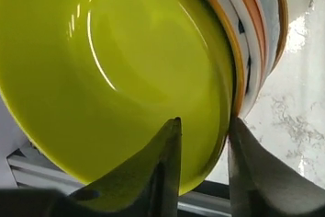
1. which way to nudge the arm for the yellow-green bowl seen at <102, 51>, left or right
Left.
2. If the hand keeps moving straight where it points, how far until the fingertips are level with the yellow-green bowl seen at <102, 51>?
Approximately 0.051m.
